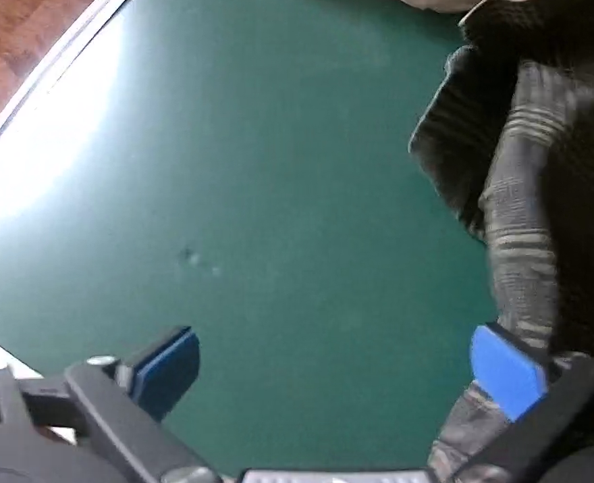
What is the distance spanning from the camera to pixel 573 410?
72mm

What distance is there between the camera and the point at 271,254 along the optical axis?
207 mm

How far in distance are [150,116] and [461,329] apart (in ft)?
0.58

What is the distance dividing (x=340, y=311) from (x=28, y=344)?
136 mm

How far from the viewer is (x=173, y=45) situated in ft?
0.86

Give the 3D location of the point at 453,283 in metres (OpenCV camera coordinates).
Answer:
(0.062, 0.017, 0.193)

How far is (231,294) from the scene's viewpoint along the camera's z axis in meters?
0.20

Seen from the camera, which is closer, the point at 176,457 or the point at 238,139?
the point at 176,457

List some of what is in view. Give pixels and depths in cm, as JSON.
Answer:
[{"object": "green table", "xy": [210, 120], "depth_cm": 23.8}]

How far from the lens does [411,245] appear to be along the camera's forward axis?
20.2 cm

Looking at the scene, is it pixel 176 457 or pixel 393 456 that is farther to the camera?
pixel 393 456

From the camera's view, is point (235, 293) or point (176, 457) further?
point (235, 293)

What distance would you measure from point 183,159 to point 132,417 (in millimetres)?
167

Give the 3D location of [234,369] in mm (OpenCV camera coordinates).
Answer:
(-24, 49, 188)

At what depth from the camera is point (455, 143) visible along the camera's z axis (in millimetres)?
203

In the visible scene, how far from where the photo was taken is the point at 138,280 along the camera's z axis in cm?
20.7

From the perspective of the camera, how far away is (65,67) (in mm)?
265

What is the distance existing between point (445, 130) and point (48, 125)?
8.03 inches
